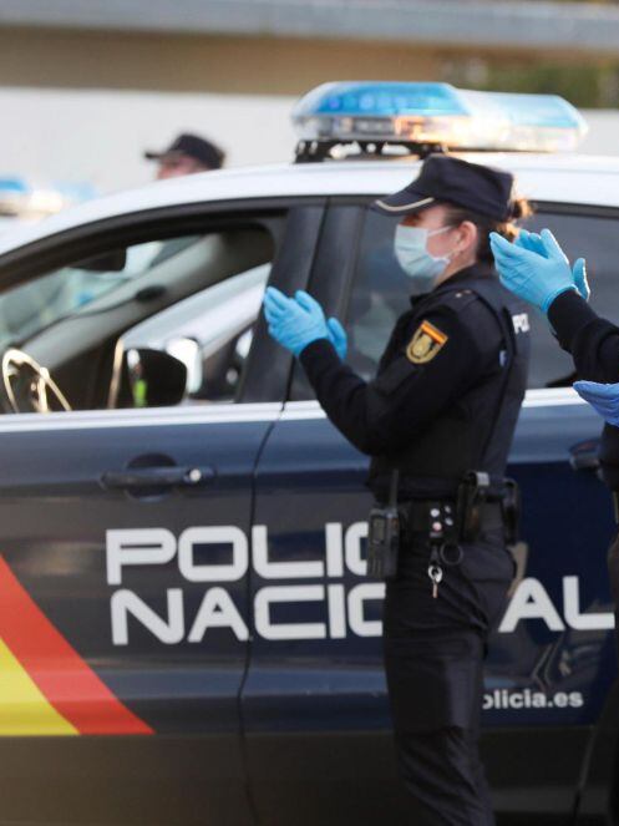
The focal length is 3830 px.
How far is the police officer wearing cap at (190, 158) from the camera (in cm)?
1515.6
